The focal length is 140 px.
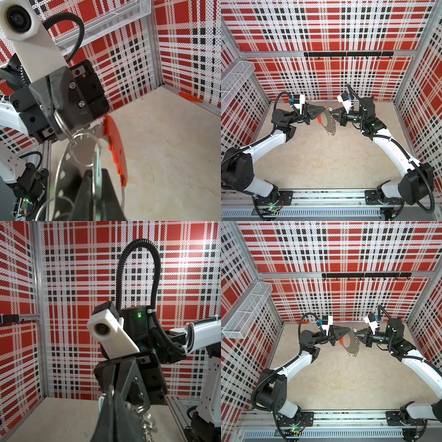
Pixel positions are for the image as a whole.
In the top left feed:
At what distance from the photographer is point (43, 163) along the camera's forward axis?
24.97 inches

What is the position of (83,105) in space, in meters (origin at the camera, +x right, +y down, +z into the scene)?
(-0.030, -0.006, 0.146)

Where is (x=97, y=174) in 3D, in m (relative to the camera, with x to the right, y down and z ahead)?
(-0.008, 0.035, 0.080)

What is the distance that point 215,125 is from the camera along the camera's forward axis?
0.537 metres

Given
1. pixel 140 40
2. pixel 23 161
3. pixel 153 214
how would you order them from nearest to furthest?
pixel 153 214 → pixel 23 161 → pixel 140 40

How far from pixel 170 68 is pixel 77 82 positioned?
0.722 m

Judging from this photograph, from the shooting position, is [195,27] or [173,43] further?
[173,43]

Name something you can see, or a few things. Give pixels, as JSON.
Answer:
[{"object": "thin wire ring", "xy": [72, 152]}, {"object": "small silver ring", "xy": [60, 120]}, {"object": "thin pale teal tag", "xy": [96, 159]}]

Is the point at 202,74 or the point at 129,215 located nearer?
the point at 129,215

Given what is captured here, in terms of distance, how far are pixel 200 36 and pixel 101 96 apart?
0.561m

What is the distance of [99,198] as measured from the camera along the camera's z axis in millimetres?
70

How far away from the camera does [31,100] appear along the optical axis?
0.140 meters

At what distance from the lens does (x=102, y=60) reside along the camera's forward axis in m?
0.700

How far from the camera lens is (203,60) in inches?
22.82

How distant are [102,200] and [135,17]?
2.204ft

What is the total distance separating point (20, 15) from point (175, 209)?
0.492 metres

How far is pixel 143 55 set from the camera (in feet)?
2.536

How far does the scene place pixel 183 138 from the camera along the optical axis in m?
0.532
